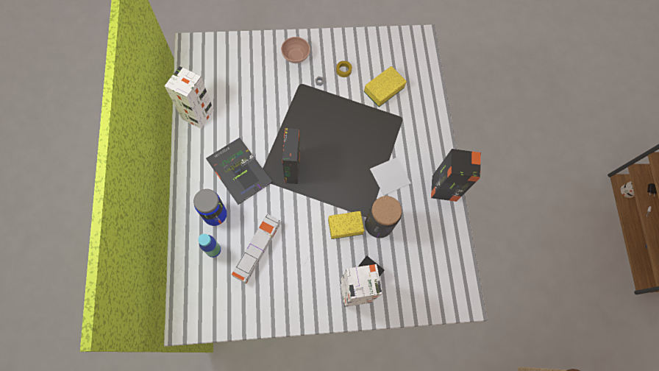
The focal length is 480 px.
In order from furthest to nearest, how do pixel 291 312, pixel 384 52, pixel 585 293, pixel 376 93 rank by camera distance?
pixel 585 293 → pixel 384 52 → pixel 376 93 → pixel 291 312

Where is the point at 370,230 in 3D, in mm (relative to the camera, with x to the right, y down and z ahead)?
(114, 124, 1333)

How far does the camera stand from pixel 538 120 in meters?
2.608

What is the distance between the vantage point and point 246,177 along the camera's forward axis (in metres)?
1.402

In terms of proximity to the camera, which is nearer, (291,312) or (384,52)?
(291,312)

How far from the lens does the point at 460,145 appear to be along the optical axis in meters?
2.534

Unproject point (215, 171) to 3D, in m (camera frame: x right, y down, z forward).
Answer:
(-0.335, -0.040, 1.403)

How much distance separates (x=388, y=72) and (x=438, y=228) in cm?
51.6

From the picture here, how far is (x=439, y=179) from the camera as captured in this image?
1341 mm

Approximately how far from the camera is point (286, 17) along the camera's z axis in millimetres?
2753

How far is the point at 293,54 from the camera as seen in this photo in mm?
1559

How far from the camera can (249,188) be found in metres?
1.391

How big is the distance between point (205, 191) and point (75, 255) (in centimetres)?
136.2

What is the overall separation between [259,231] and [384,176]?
1.335ft

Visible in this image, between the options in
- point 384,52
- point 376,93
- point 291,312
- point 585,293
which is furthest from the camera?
point 585,293

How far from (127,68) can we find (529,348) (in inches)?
80.39

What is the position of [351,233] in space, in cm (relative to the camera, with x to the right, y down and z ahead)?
(6.1, 13.5, 133.5)

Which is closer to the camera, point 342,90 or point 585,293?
point 342,90

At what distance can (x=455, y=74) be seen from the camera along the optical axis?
2679 mm

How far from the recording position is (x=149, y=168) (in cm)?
135.2

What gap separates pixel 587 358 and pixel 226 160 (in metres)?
1.905

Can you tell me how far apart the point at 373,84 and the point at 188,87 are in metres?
0.561

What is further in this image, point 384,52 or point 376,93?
point 384,52
